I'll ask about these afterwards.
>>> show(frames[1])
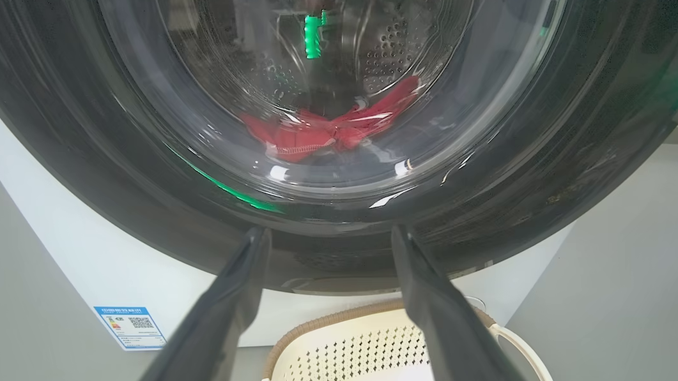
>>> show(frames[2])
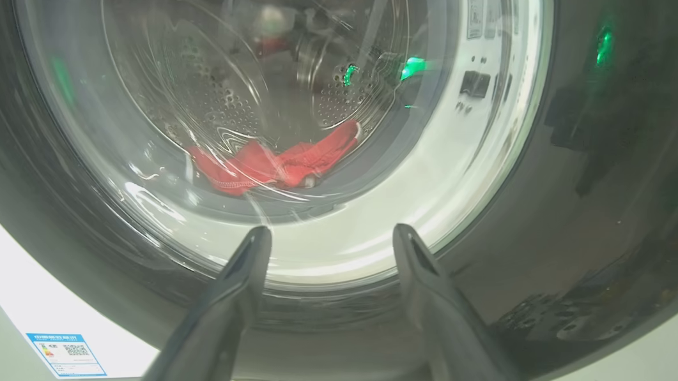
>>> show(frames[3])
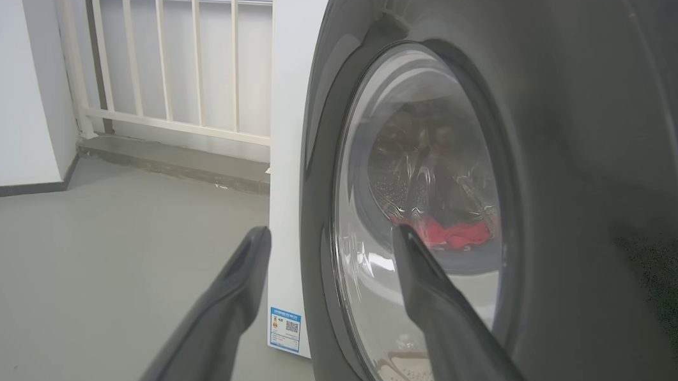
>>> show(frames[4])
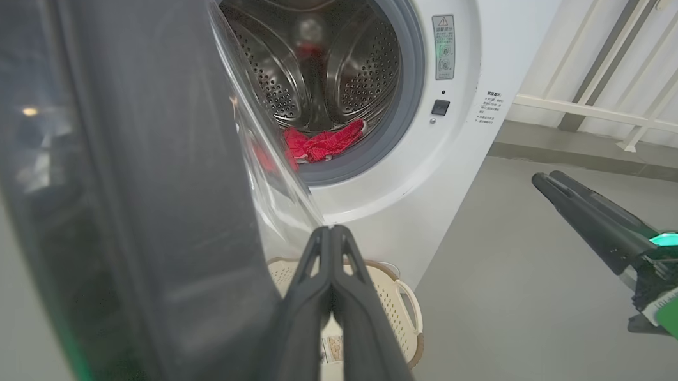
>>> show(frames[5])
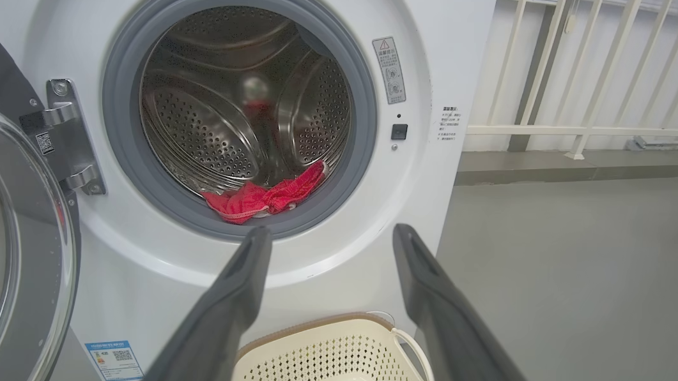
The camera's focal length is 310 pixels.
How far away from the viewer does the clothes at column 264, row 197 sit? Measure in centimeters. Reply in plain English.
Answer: Depth: 50.9 centimeters.
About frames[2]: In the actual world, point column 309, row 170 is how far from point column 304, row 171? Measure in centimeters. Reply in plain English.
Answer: They're about 0.6 centimeters apart.
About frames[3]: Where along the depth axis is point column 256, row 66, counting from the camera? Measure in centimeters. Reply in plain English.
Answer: It's roughly 121.6 centimeters from the lens.
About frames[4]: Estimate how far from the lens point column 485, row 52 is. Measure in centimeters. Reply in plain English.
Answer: The camera is 40.8 centimeters from point column 485, row 52.
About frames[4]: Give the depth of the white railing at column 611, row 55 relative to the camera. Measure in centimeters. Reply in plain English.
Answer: 134.5 centimeters from the camera.
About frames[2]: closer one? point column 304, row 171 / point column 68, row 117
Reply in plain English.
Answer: It's point column 68, row 117.
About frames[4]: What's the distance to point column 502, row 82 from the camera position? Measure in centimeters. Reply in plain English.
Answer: Estimated at 43.3 centimeters.
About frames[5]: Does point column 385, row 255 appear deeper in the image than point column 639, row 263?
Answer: nope
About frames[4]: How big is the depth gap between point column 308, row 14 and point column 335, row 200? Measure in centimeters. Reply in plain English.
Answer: My estimate is 13.7 centimeters.
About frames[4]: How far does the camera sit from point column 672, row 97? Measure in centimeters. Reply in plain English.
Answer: 147.7 centimeters or so.
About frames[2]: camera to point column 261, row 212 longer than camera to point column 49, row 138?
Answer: yep
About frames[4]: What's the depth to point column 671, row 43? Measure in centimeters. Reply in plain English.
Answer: Depth: 134.8 centimeters.
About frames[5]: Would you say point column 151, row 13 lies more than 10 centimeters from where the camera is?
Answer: yep
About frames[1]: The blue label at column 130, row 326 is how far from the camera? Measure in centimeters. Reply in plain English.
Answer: The depth is 41.1 centimeters.
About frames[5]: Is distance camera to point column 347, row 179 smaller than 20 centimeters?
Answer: nope
